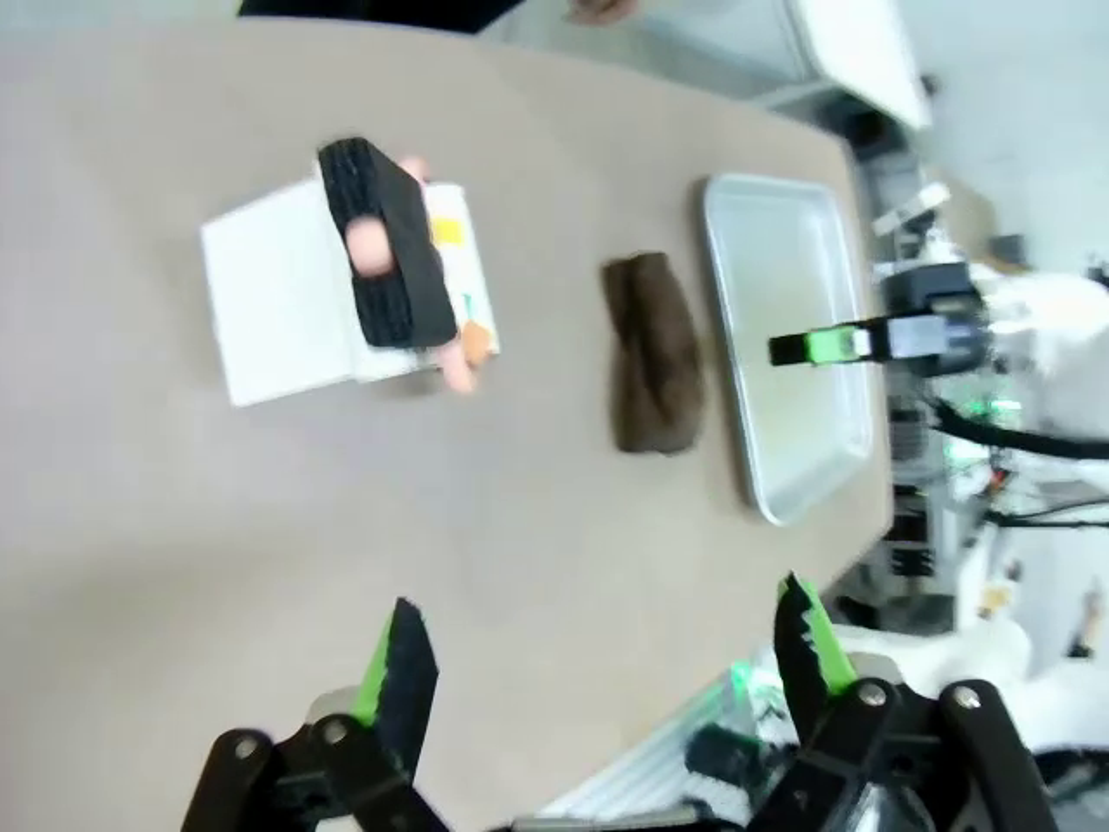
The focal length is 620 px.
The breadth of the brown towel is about 67 millimeters.
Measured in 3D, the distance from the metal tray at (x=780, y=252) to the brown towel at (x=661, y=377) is 317 millimeters.
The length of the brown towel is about 160 millimeters.
